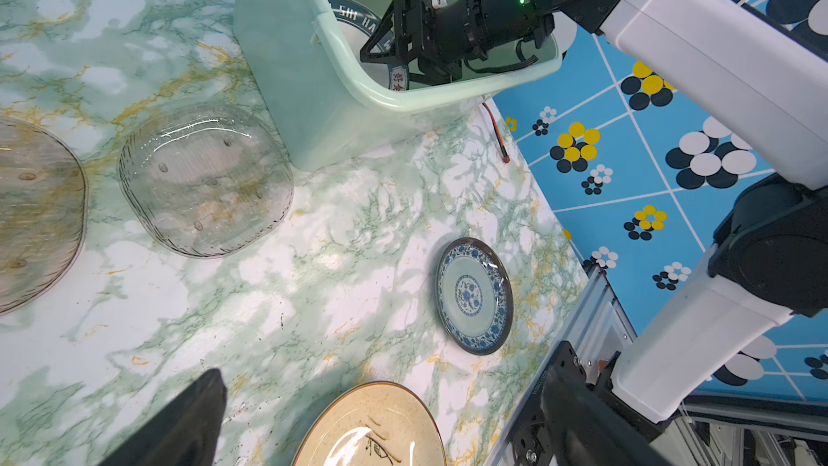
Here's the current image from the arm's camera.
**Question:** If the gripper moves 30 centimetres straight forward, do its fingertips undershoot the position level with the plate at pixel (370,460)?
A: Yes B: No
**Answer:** B: No

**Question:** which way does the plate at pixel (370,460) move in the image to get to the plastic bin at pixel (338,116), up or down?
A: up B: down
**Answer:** A: up

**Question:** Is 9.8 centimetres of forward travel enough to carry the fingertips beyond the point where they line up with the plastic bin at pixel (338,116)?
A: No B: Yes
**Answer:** A: No

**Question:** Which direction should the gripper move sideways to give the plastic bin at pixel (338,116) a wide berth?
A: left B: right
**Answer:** B: right

